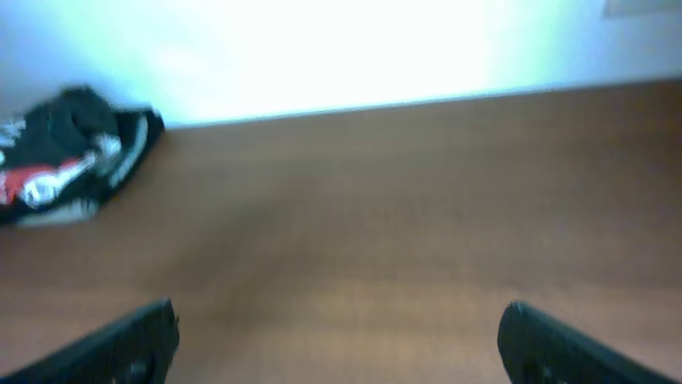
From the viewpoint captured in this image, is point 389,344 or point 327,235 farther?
point 327,235

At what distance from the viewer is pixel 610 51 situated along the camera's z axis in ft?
1.998

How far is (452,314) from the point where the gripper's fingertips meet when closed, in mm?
378

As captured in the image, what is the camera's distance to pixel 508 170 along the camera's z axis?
559 millimetres

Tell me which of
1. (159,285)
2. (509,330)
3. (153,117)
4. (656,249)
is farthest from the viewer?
(153,117)

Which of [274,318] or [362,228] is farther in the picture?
[362,228]

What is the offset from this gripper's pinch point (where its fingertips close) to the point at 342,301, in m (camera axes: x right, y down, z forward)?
(0.007, 0.113, 0.367)

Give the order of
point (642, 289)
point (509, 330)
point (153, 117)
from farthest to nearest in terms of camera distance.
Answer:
point (153, 117)
point (642, 289)
point (509, 330)

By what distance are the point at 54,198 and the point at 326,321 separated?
23.10 inches

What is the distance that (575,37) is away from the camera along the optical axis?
598 mm

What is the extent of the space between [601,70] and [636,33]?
0.072 meters

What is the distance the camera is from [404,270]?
47.5cm

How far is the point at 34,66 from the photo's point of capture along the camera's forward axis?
756 mm

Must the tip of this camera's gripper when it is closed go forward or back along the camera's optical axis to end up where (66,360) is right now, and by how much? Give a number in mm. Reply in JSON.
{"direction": "back", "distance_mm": 35}

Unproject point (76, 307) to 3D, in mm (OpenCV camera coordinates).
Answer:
(-409, 183, 535)

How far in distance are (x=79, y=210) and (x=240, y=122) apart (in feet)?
1.195

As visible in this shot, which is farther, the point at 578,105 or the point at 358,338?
the point at 578,105

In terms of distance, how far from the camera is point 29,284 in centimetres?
58.5

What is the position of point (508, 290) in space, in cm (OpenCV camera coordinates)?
(21.4, 12.5, 43.0)

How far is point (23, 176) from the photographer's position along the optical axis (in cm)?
63.6

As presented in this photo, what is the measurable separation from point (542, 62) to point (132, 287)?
0.810 m

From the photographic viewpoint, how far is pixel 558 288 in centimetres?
42.0

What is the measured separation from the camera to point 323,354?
421mm

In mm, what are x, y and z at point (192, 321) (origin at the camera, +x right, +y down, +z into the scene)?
(-204, 183, 482)

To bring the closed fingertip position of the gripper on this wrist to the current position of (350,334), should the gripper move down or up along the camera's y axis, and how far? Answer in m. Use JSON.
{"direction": "down", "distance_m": 0.144}

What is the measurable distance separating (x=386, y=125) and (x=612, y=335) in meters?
0.476

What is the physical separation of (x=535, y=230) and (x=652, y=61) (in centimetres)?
43.0
